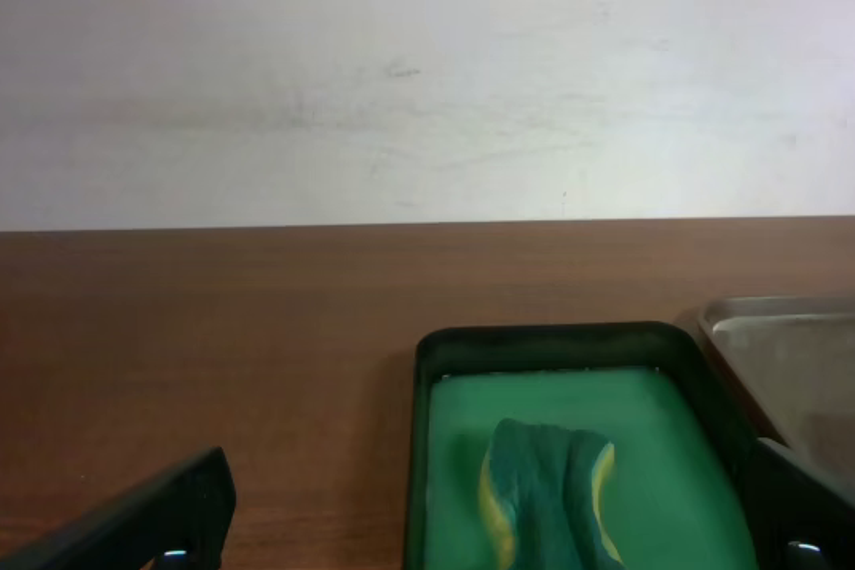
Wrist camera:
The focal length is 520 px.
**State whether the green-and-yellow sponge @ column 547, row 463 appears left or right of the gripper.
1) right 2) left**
1

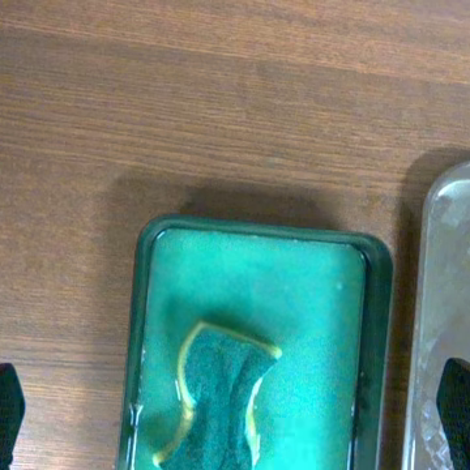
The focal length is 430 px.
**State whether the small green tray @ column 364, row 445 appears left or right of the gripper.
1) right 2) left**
1

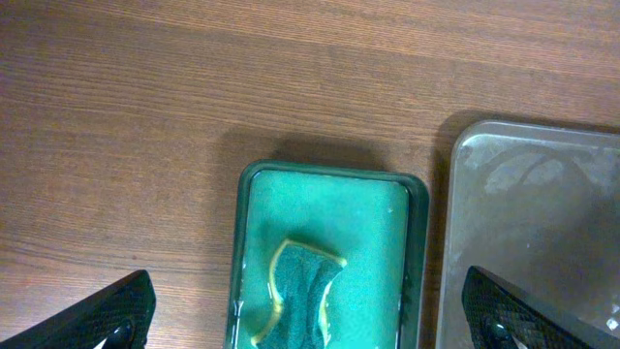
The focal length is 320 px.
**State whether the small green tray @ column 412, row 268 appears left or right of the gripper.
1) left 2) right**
2

